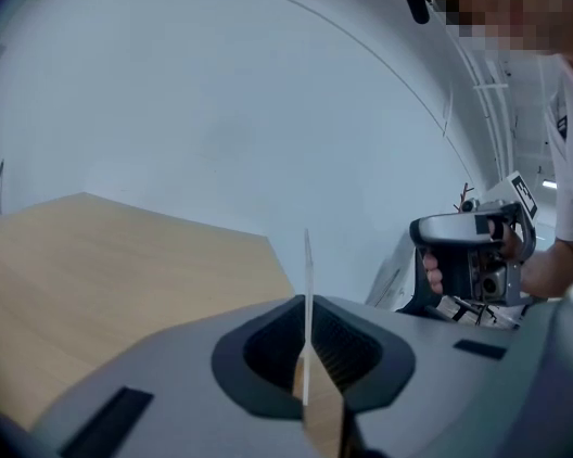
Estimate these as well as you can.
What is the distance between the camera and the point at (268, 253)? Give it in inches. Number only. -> 26.5
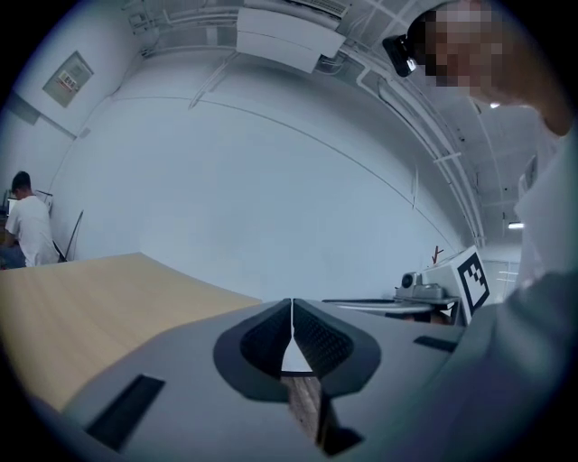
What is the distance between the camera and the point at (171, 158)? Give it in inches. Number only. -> 28.9
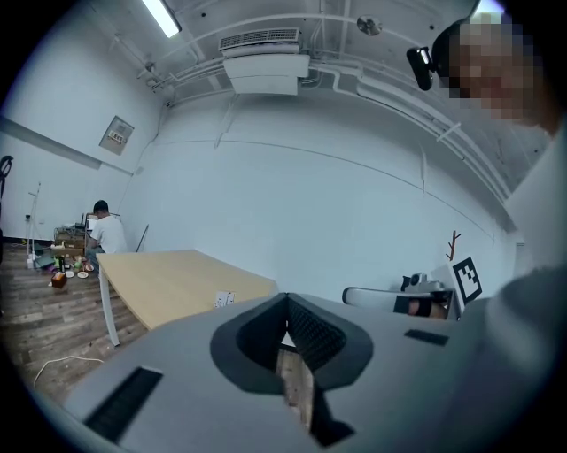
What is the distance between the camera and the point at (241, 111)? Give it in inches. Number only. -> 54.1
